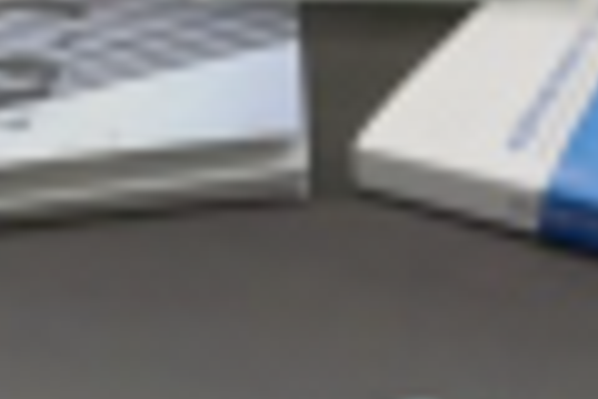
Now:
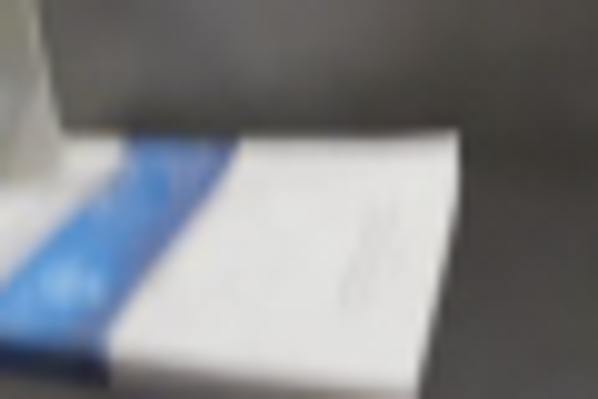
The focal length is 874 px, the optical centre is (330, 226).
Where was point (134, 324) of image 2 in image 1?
out of view
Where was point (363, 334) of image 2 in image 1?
out of view
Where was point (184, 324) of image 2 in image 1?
out of view
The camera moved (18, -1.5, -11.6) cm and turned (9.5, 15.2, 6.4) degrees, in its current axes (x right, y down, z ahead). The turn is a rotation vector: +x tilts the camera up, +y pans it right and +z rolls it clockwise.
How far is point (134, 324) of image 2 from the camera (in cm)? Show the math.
In image 1: out of view, so can't triangulate
Depth ≈ 41.0 cm
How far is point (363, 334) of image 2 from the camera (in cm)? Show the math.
In image 1: out of view, so can't triangulate
Depth ≈ 40.2 cm
